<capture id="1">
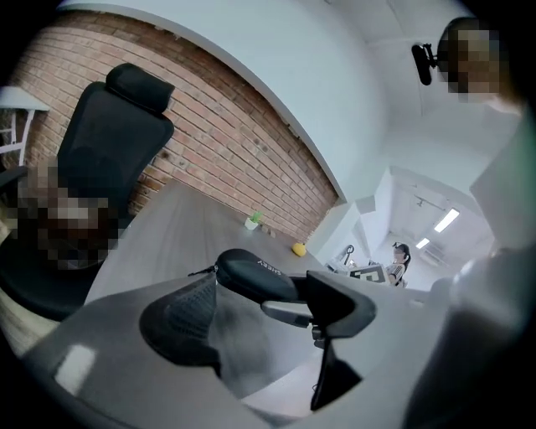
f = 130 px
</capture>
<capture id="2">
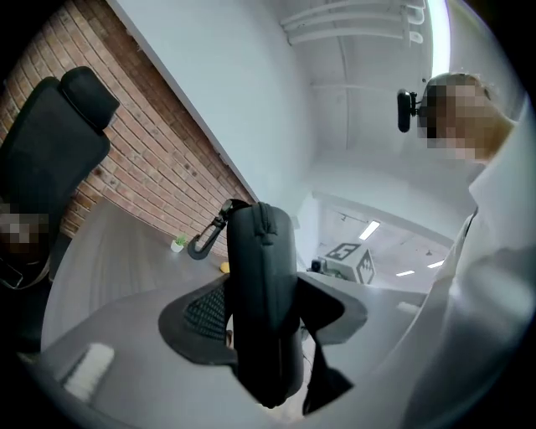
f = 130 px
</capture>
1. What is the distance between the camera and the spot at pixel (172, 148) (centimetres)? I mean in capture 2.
60.8 centimeters
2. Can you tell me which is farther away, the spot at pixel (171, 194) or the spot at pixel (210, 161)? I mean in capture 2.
the spot at pixel (210, 161)
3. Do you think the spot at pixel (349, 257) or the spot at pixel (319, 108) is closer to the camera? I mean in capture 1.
the spot at pixel (319, 108)
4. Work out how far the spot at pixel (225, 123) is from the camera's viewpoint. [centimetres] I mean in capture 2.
68.3 centimeters
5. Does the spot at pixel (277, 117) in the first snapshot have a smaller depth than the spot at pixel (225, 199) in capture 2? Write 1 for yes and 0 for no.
1
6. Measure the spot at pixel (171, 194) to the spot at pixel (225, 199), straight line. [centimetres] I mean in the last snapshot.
44.6 centimeters
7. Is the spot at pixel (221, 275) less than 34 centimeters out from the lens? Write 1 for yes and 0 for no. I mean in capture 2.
0
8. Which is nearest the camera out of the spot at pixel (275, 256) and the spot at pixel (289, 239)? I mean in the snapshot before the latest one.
the spot at pixel (275, 256)
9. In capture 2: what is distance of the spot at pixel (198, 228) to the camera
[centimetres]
93.3 centimeters
